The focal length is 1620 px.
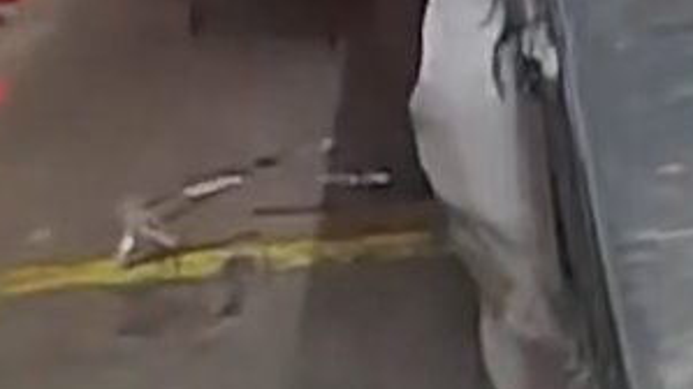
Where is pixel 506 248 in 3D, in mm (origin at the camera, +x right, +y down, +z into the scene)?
(129, 44, 1307)

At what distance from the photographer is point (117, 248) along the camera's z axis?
256.3cm

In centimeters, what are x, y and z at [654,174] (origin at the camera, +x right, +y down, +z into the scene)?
(12.3, -0.8, 64.1)

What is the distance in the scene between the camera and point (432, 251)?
2408 mm

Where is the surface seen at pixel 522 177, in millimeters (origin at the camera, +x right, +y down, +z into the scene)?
(136, -13, 1245)

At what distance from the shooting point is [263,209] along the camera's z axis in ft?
8.73

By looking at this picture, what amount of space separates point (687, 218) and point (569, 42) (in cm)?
19.1

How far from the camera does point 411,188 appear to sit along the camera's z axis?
8.594 feet

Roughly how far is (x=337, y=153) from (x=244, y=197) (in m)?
0.25

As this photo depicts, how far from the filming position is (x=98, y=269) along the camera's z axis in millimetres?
2574

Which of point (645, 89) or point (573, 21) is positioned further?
point (573, 21)

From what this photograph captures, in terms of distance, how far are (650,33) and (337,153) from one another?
209.5cm

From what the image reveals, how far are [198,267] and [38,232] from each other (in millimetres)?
392

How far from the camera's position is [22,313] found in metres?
2.57

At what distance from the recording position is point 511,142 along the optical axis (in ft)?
4.09

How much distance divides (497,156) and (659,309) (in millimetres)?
712

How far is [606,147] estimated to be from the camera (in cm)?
66.5

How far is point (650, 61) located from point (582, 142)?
0.10m

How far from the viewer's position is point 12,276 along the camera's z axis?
2.71 metres
